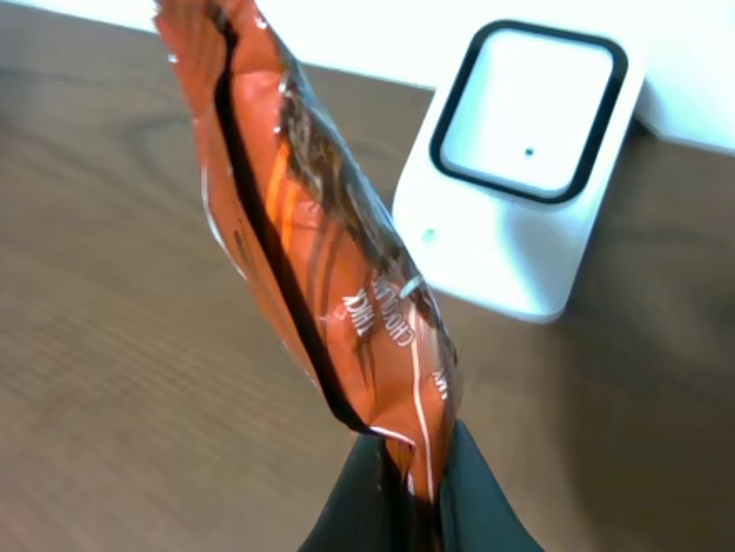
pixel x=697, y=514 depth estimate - 21 cm.
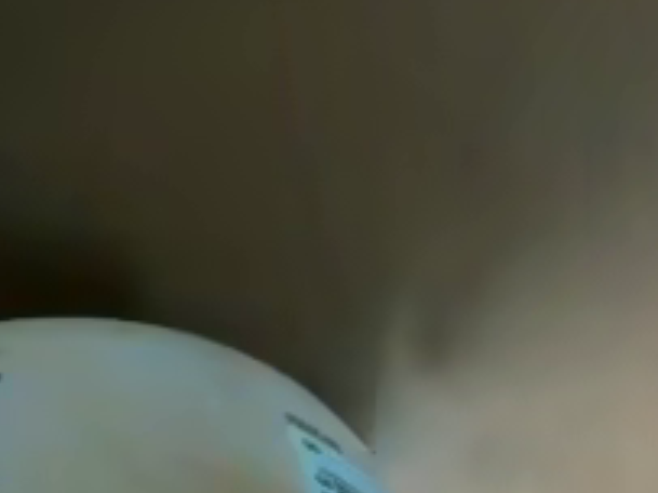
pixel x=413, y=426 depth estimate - 12 cm.
